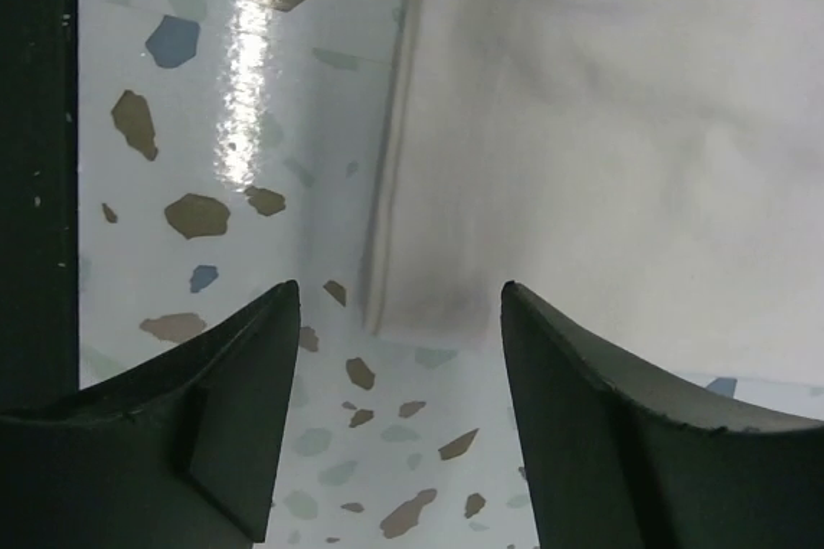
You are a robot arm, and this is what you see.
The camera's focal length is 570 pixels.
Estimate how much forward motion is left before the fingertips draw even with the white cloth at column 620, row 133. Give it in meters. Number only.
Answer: 0.043
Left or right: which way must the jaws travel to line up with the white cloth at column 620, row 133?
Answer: right
